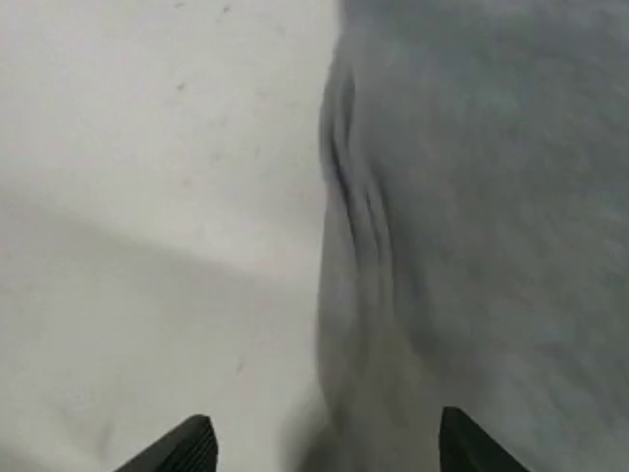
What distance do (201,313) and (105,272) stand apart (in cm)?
4.4

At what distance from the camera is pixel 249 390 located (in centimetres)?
24.6

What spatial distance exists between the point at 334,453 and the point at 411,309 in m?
0.06

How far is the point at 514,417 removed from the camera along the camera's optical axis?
192mm

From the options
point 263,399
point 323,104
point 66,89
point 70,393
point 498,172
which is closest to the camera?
point 498,172

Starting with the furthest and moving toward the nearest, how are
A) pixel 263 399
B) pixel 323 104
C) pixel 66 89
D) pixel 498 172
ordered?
pixel 66 89 → pixel 263 399 → pixel 323 104 → pixel 498 172

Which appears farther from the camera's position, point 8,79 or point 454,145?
point 8,79

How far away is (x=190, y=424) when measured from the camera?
0.14 m

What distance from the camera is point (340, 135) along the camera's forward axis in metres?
0.21

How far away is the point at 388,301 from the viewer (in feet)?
0.69

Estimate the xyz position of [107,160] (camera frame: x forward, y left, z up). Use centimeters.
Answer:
(26.3, 6.9, 2.4)

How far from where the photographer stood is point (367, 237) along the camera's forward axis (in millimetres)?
211

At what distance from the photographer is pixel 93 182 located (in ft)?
0.88

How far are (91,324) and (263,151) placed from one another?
10.3 centimetres

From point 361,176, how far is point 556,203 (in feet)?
0.18

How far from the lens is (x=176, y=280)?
255 millimetres

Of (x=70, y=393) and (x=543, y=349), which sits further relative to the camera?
(x=70, y=393)

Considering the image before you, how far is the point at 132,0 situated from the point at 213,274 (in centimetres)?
8.7

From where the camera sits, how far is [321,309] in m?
0.23

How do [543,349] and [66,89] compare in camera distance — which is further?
[66,89]

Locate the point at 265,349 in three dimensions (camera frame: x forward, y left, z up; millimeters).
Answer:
(240, 16, -36)

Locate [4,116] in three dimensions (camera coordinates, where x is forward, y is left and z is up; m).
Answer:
(0.286, 0.112, 0.042)

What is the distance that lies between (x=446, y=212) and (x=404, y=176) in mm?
15
